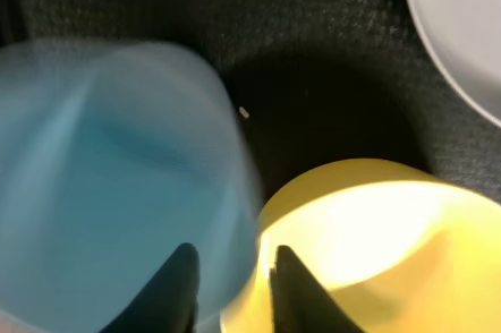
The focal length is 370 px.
How far must I translate sideways so my jaws align with the yellow bowl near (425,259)?
=> 3.6 inches to the right
How far does the arm still need to advance before the fingertips are even with the yellow bowl?
=> 2.4 inches
